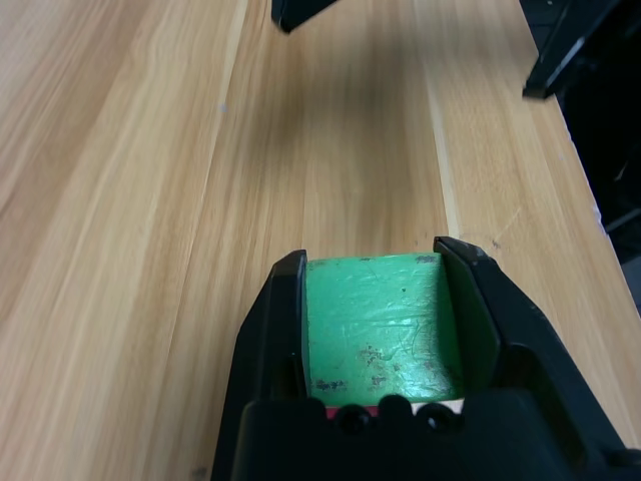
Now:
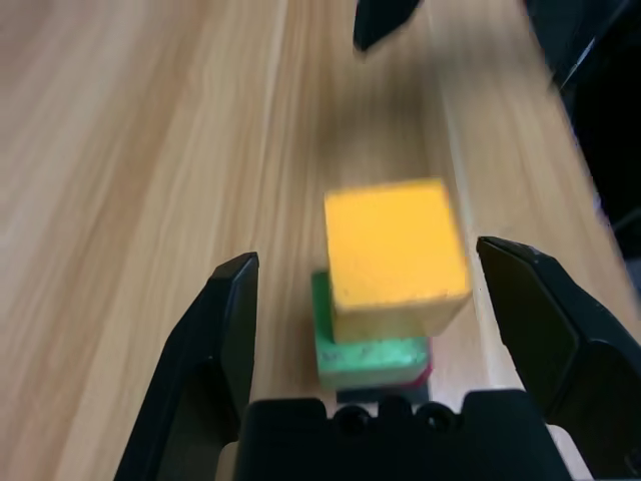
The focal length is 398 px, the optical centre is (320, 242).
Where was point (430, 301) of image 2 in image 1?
moved
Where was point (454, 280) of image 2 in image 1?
moved
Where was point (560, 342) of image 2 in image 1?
on the gripper
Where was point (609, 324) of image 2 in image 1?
on the gripper
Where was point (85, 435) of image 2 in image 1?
out of view
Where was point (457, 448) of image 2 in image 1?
on the gripper
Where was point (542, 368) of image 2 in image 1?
on the gripper
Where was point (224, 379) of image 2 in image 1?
on the gripper
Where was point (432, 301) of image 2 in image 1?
moved
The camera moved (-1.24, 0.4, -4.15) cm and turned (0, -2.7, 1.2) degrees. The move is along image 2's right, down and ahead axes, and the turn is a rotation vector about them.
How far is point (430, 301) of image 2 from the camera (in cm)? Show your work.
Match in image 1: it moved, so can't triangulate
Estimated depth ≈ 11.9 cm
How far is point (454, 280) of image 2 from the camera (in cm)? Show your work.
Match in image 1: it moved, so can't triangulate
Estimated depth ≈ 12.0 cm
